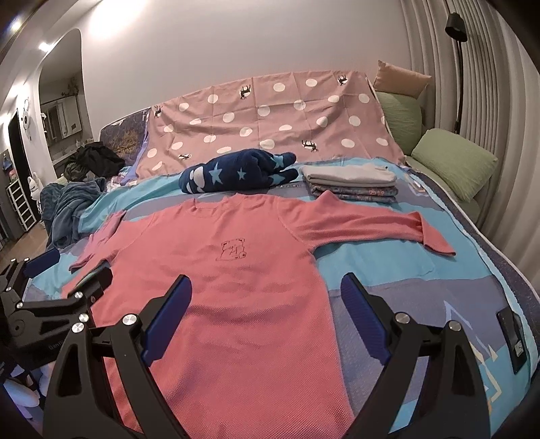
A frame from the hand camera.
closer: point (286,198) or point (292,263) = Point (292,263).
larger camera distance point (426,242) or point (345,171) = Point (345,171).
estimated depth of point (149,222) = 42.7 centimeters.
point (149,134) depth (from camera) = 110.8 centimeters.
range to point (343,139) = 94.2 centimeters.
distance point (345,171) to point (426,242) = 25.0 centimeters.
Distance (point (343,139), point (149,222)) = 93.2 centimeters.
